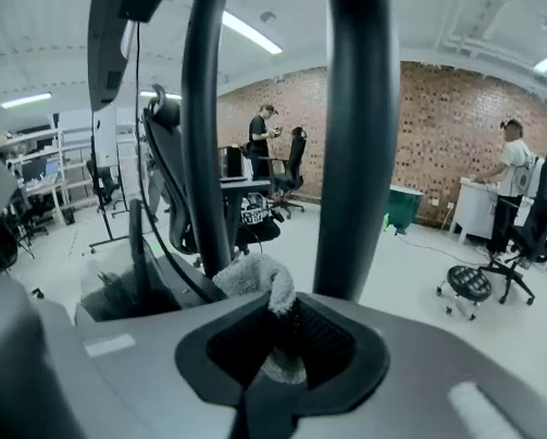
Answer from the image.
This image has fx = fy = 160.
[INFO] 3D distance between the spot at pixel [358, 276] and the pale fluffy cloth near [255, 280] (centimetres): 7.6
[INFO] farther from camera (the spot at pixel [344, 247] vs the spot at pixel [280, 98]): spot at pixel [280, 98]
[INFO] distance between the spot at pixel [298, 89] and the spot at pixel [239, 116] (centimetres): 151.1
